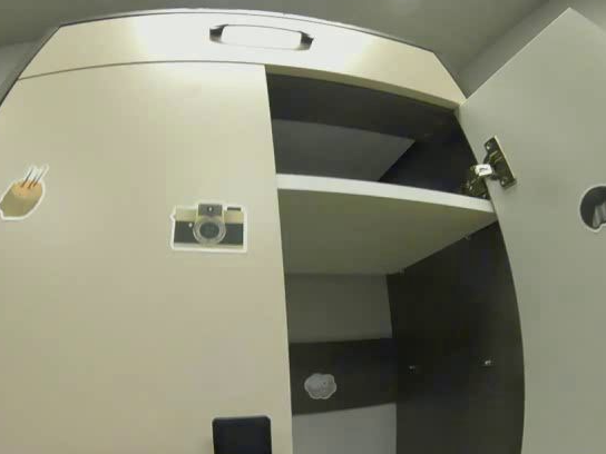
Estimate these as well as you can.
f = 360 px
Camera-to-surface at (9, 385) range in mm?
140 mm
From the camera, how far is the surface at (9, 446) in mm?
120 mm
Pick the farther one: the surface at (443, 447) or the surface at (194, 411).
the surface at (443, 447)
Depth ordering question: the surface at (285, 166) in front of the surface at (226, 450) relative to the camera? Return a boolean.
false
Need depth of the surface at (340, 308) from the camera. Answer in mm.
555 mm
